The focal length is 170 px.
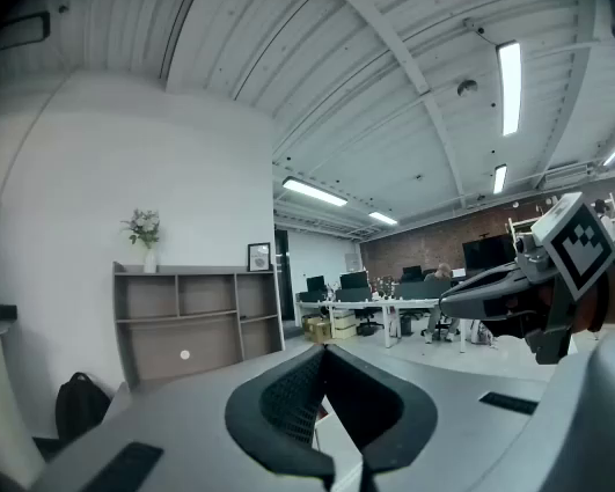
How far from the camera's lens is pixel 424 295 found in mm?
2197

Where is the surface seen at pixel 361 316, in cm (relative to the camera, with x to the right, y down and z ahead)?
(133.7, 173.8, 396.1)

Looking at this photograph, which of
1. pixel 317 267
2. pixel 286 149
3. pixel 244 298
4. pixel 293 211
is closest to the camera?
pixel 244 298

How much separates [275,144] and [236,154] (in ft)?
3.62

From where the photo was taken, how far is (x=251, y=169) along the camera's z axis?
1422 millimetres

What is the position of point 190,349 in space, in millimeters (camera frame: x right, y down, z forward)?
(-717, 605, 846)

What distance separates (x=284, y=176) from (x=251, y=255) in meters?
1.97

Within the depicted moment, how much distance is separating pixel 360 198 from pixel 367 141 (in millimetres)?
1823

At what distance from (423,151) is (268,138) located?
244.5cm

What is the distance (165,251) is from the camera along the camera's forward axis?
2.935 feet

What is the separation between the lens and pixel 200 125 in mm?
1181

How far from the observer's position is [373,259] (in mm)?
6211

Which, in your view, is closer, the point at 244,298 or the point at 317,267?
the point at 244,298

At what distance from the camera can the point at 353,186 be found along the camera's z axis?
351.9cm

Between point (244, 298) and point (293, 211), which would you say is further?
point (293, 211)

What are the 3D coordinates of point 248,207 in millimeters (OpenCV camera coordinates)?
(-458, -300, 1327)

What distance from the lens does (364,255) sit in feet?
21.39

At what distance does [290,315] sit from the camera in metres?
4.72

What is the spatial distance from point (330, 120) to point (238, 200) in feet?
5.19

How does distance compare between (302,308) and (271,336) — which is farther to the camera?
(302,308)

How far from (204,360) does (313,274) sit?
4.64 meters

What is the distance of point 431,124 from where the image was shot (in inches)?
72.25

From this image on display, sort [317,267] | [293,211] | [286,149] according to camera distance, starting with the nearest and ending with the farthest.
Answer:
[286,149] → [293,211] → [317,267]
